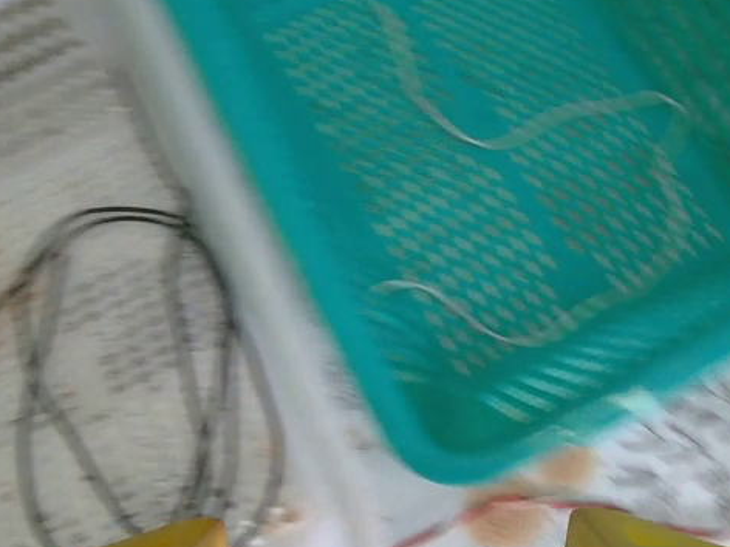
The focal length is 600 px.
Input: If you counted objects on each side of the photo's vertical midline, which side's count, left or right, would leave out the teal basket at pixel (x=554, y=176)?
Output: left
Input: With x increasing rightward, is the step dx from the image centre to the white basket at pixel (x=11, y=129) positive?
Output: no
